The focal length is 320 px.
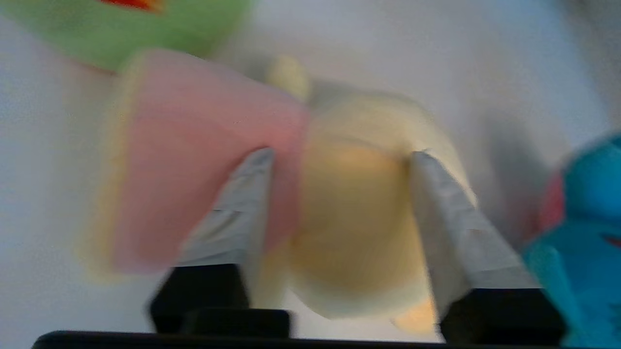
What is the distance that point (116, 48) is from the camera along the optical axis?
0.183 m

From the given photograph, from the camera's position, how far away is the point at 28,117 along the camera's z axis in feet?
0.540

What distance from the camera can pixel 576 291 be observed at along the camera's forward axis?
165 millimetres

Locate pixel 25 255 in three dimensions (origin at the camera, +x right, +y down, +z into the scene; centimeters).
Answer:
(-13.3, 3.6, 14.6)

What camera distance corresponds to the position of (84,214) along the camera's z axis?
0.524ft

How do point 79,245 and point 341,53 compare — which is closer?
point 79,245

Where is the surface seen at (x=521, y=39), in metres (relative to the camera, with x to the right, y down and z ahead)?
(0.259, -0.171, 0.387)

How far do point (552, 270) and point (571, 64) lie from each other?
0.381 meters

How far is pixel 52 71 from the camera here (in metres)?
0.176

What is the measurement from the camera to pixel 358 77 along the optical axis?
25.9 cm

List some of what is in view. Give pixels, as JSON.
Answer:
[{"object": "pale yellow plush", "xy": [359, 214]}]

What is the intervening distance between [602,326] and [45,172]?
294 millimetres

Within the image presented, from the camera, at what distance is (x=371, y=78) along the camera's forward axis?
0.872ft

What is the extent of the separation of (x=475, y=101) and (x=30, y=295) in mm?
358

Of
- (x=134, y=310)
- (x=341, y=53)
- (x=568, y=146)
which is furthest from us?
(x=568, y=146)

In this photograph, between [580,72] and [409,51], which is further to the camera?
[580,72]

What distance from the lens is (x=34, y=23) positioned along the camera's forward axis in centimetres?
17.8

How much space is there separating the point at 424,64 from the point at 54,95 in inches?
11.26
